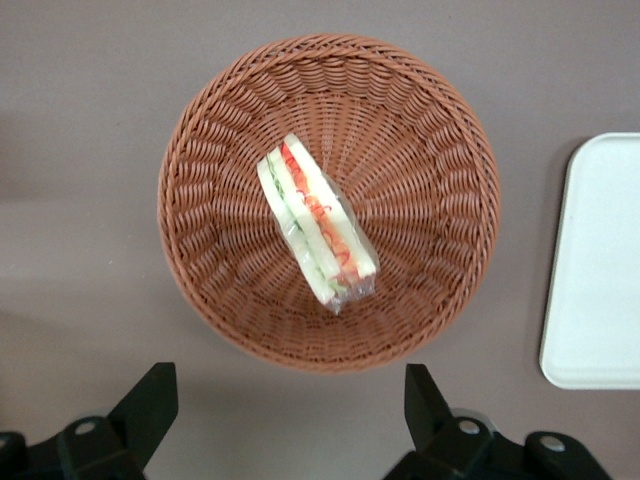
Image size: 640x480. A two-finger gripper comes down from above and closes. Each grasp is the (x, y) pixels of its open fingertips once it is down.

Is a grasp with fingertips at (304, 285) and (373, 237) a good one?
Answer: Yes

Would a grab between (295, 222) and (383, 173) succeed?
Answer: No

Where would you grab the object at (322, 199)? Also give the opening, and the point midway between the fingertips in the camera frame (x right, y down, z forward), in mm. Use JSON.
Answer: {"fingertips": [[282, 267], [373, 219]], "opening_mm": 78, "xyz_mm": [3, -1, 291]}

